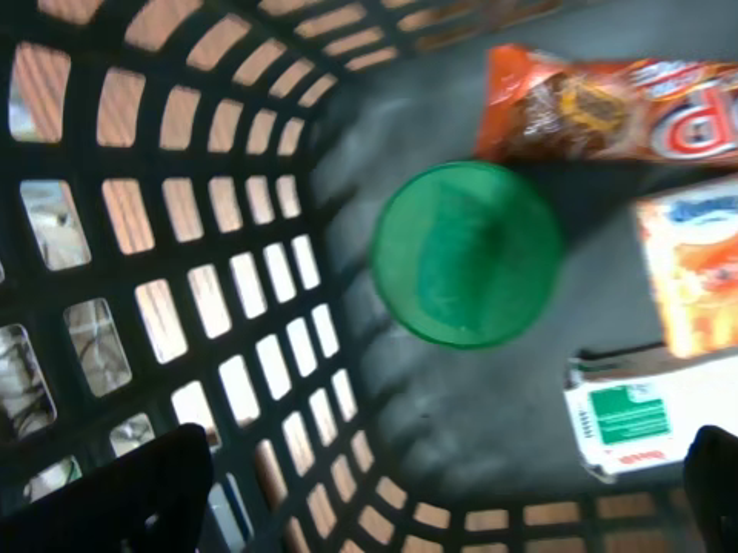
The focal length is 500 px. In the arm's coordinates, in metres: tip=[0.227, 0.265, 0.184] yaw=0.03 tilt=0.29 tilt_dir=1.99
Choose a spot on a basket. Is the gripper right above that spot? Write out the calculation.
Basket: pixel (191, 135)
Going straight down, the gripper lands at: (466, 332)
Offset right in the image ≈ -0.096 m
Offset up in the image ≈ 0.067 m
Image right, in the arm's axes = (cos(yaw), sin(yaw)) = (cos(0.03), sin(0.03)) = (1.000, 0.030)
Image up, in the arm's axes = (-sin(yaw), cos(yaw)) = (-0.030, 1.000)
Move = offset right × image right + offset up × image up = -0.096 × (1.000, 0.030) + 0.067 × (-0.030, 1.000) = (-0.098, 0.064) m
Goal = tip + move = (0.227, 0.265) + (-0.098, 0.064) = (0.129, 0.329) m
Length of the move = √((-0.098)² + 0.064²) = 0.117 m
Lined up (within 0.02 m)? 0.117 ≥ 0.02, so no
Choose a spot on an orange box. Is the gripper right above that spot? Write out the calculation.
Orange box: pixel (708, 223)
Going straight down, the gripper lands at: (466, 332)
Offset right in the image ≈ 0.095 m
Offset up in the image ≈ 0.035 m
Image right, in the arm's axes = (cos(yaw), sin(yaw)) = (cos(0.03), sin(0.03)) = (1.000, 0.030)
Image up, in the arm's axes = (-sin(yaw), cos(yaw)) = (-0.030, 1.000)
Move = offset right × image right + offset up × image up = 0.095 × (1.000, 0.030) + 0.035 × (-0.030, 1.000) = (0.094, 0.038) m
Goal = tip + move = (0.227, 0.265) + (0.094, 0.038) = (0.321, 0.303) m
Length of the move = √(0.094² + 0.038²) = 0.101 m
Lined up (within 0.02 m)? 0.101 ≥ 0.02, so no
